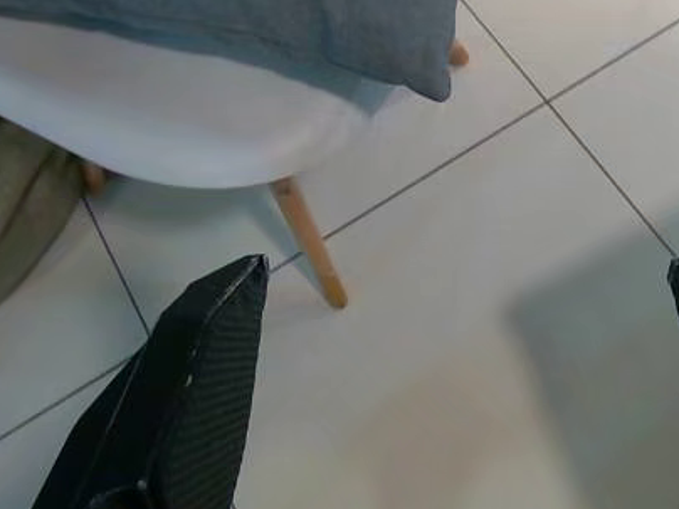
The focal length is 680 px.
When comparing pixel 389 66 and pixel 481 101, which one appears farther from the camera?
pixel 481 101

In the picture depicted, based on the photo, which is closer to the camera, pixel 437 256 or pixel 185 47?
pixel 185 47

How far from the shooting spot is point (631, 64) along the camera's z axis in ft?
2.72

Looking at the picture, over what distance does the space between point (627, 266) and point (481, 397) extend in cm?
22.9

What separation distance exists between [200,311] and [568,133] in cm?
80.9

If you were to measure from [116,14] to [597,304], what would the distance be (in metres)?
0.59

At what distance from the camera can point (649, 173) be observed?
793 mm

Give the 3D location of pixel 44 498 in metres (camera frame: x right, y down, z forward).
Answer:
(-0.028, 0.023, 0.071)

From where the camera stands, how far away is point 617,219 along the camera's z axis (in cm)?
79.0

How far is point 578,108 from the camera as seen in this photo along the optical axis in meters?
0.83

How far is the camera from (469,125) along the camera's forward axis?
850mm

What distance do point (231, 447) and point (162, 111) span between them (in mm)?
393

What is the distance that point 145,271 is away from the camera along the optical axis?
87.8cm

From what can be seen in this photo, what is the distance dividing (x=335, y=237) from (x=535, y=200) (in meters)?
0.25

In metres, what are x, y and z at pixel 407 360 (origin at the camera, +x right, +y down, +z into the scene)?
(0.080, 0.122, 0.803)

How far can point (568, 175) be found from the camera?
0.81 metres

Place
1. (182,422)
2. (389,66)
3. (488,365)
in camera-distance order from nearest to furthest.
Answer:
1. (182,422)
2. (389,66)
3. (488,365)

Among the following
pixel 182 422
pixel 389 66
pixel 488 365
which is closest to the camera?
pixel 182 422

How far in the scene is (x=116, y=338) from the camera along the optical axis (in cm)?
86.9

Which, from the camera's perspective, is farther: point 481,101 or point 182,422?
point 481,101

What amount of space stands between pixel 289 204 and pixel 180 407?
0.62m

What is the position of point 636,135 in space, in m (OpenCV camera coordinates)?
(0.368, -0.147, 0.806)

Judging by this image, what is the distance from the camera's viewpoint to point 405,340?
807mm
